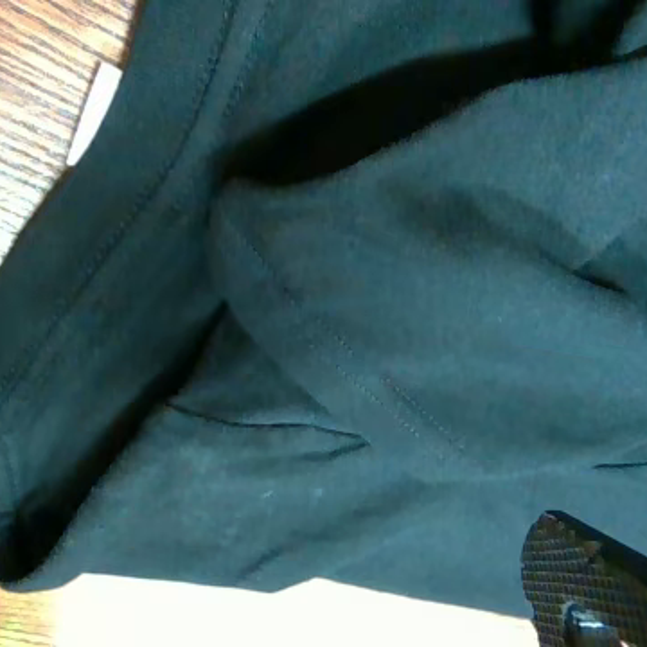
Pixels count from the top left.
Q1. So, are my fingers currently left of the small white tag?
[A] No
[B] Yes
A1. A

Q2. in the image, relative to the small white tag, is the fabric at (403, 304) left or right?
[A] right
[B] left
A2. A

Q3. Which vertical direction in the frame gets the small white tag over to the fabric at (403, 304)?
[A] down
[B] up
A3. A

